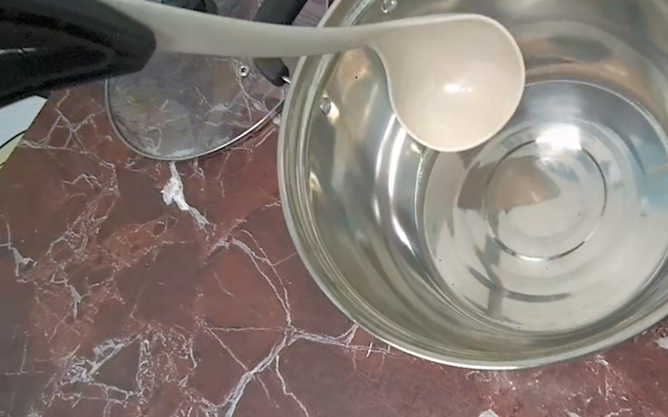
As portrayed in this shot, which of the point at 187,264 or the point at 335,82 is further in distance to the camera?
the point at 187,264

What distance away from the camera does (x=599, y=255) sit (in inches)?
12.52

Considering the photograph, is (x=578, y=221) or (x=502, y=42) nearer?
(x=502, y=42)

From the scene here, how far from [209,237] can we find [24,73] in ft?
1.002

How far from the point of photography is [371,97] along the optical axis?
363 mm

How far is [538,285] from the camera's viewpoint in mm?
333

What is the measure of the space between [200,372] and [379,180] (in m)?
0.199

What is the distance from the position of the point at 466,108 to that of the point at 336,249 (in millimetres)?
119

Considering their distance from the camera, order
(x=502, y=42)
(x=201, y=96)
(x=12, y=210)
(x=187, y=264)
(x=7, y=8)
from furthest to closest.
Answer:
(x=12, y=210) → (x=201, y=96) → (x=187, y=264) → (x=502, y=42) → (x=7, y=8)

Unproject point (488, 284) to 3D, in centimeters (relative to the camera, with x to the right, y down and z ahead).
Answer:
(10.4, 4.7, 34.9)

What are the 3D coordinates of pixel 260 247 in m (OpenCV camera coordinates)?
(-0.053, 0.030, 0.461)

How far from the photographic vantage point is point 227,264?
471mm

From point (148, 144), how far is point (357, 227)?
0.978 ft

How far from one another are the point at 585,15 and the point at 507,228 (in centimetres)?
13.7

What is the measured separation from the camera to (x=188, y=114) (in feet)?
1.829

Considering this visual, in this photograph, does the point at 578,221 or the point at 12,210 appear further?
the point at 12,210

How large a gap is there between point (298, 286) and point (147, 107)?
0.844 feet

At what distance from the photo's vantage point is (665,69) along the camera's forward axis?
0.955 ft

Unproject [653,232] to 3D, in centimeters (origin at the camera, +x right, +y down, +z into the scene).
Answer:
(20.0, 1.2, 30.2)

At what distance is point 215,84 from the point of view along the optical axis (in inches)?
21.89

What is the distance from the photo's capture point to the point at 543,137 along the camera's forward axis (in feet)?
1.203

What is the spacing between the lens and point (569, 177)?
348 millimetres

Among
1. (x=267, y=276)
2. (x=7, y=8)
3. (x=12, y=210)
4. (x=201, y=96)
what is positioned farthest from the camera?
(x=12, y=210)
